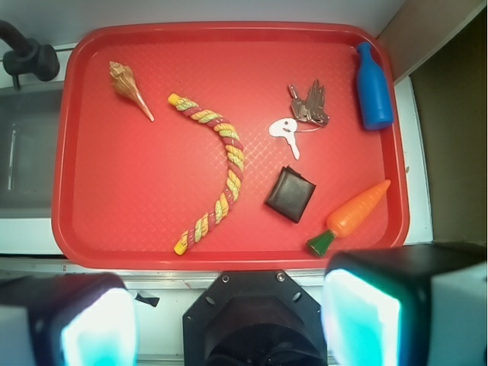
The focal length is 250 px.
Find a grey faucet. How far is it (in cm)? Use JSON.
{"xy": [27, 54], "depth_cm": 28.9}
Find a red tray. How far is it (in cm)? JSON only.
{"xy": [91, 252], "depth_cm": 28.9}
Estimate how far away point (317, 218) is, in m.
0.302
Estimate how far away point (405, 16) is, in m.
0.274
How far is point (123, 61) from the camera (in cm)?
31.7
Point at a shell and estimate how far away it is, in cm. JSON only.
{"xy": [130, 90], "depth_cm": 29.7}
